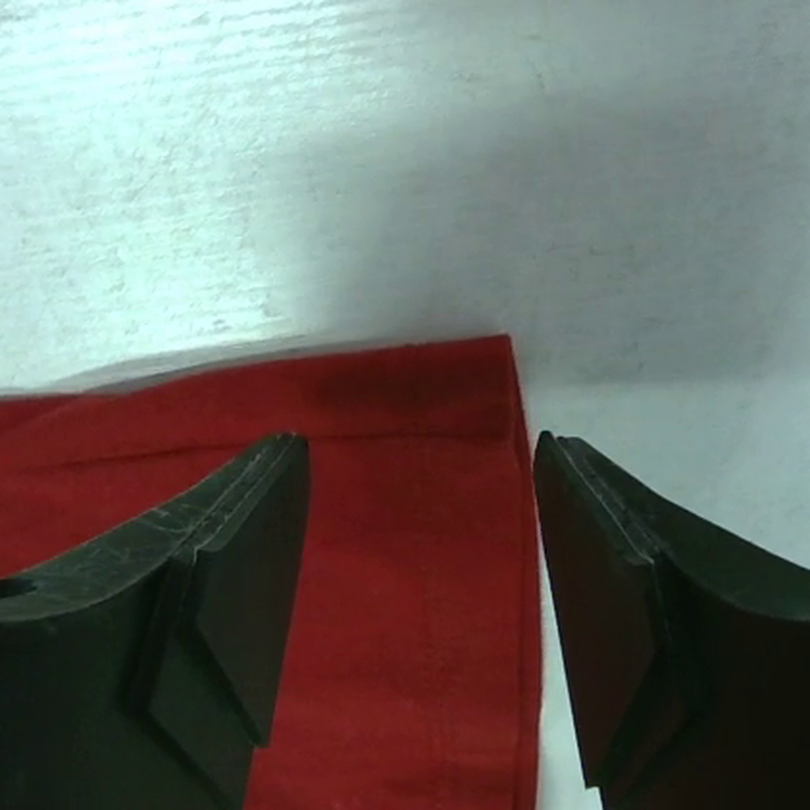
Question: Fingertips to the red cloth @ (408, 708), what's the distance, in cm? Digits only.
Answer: 9.9

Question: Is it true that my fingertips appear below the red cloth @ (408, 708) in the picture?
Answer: no

